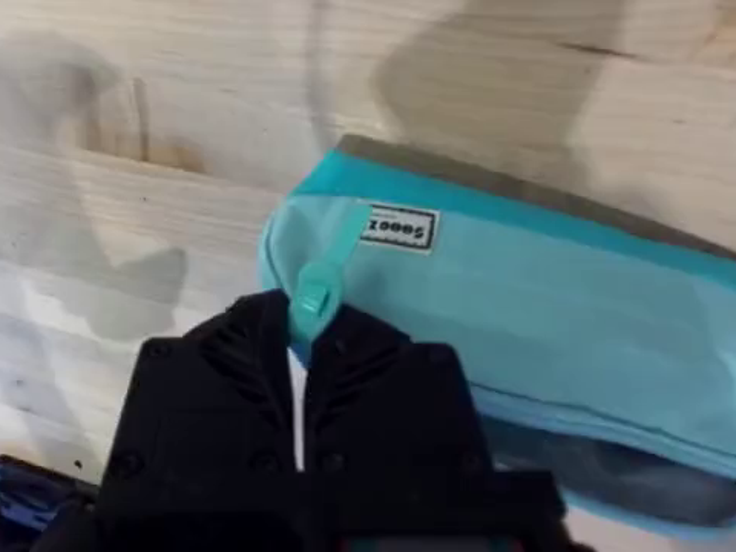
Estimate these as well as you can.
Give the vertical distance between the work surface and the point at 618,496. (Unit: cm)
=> approximately 11.8 centimeters
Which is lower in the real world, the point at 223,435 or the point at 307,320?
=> the point at 307,320
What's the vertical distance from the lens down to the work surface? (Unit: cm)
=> approximately 27.2 centimeters
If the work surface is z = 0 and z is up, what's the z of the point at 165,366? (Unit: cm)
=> approximately 18.1 centimeters
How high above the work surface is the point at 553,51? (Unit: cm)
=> approximately 0.0 centimeters
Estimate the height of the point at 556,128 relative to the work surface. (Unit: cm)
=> approximately 0.0 centimeters
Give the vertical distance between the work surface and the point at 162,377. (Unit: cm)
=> approximately 18.4 centimeters
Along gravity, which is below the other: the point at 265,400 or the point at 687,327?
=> the point at 687,327
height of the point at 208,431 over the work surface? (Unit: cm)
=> approximately 19.6 centimeters
